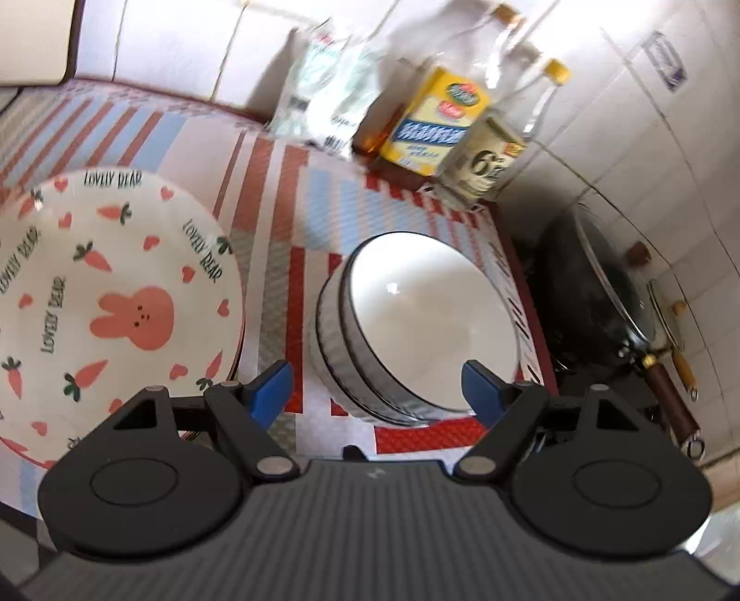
Operator: What's the distance to the surface at (371, 108) from the camera position (inches)?
Robot: 15.1 in.
Operator: I'd like the distance from the camera to the surface at (403, 147). (in inches)
Robot: 14.6 in.
Operator: Compare the depth of the surface at (654, 303) and the surface at (225, 304); which is closer to the camera?
Robot: The surface at (225, 304).
Operator: I need the actual distance from the surface at (371, 108) to the surface at (225, 304), not the on-screen one. (in inches)
Robot: 12.3 in.
Operator: What's the length of the vector from the surface at (183, 291) to the surface at (89, 192) (inches)?
Robot: 4.3 in.
Operator: For this image, is the surface at (183, 291) less than 17 in away from the camera?
Robot: Yes.
Operator: Is the surface at (89, 192) at less than 5 in from the camera?
Robot: No.
